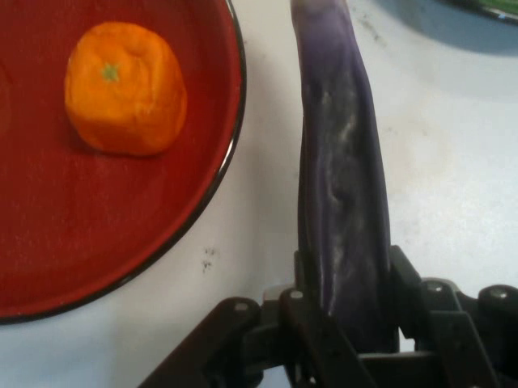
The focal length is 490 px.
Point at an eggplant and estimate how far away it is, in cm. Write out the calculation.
Pixel: (344, 230)
Edge pixels: (299, 178), (383, 173)
Size in pixels = √((383 - 299)² + (178 - 173)²) = 84 px
Real size ≈ 2.9 cm
Distance = focal length · real size / size in pixels = 490 · 2.9 / 84 = 16.9 cm
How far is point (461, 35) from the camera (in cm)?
29.0
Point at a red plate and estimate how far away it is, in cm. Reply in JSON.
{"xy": [89, 217], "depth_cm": 26.5}
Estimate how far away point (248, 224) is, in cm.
26.6
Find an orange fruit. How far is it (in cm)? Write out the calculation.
Pixel: (125, 86)
Edge pixels: (118, 152), (134, 24)
Size in pixels = √((134 - 118)² + (152 - 24)²) = 129 px
Real size ≈ 6.5 cm
Distance = focal length · real size / size in pixels = 490 · 6.5 / 129 = 24.7 cm
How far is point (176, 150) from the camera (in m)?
0.270
